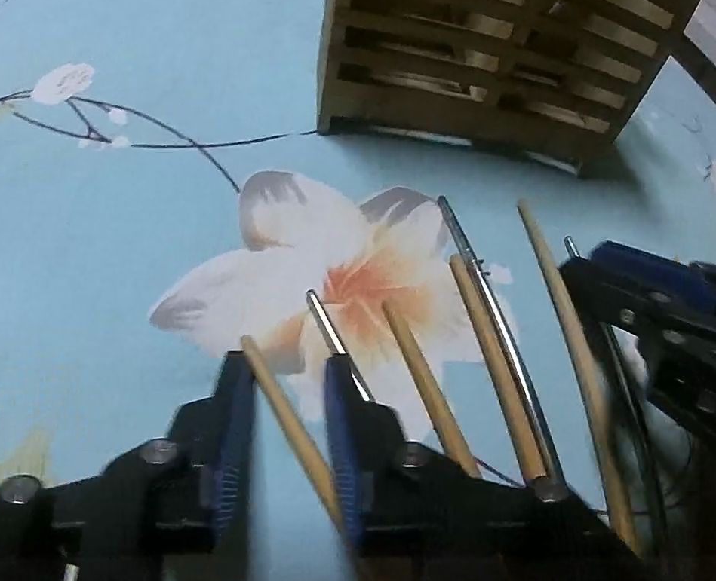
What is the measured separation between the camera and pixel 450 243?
167 millimetres

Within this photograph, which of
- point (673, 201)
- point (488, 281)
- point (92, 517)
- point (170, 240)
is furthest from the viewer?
point (673, 201)

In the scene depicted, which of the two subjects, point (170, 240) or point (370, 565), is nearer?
point (370, 565)

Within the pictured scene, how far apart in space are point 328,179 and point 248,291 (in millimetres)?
56

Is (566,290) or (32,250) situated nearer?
(32,250)

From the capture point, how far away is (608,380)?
15.4cm

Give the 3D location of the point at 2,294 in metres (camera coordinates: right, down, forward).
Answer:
(-0.111, 0.004, 0.116)

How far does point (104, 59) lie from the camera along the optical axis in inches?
7.12

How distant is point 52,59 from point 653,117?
38.5cm

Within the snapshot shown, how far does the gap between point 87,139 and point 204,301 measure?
0.291ft

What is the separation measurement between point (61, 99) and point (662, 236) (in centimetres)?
29.8

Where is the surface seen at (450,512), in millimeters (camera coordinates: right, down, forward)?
(18, 40, 76)

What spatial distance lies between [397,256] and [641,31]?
137mm

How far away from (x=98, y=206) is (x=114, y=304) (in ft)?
0.131

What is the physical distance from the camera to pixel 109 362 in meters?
0.117

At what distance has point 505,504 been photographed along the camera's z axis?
0.078 meters

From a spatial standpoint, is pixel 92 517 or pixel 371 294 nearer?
pixel 92 517

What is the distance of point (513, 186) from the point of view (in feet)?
0.630

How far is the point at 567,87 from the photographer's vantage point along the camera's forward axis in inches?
6.62

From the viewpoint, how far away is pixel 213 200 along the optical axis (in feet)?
0.502

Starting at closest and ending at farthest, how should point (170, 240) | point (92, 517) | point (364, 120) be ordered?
point (92, 517) → point (170, 240) → point (364, 120)

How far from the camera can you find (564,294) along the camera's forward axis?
0.165 meters

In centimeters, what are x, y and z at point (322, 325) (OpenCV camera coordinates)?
(-1.1, 1.0, 13.9)
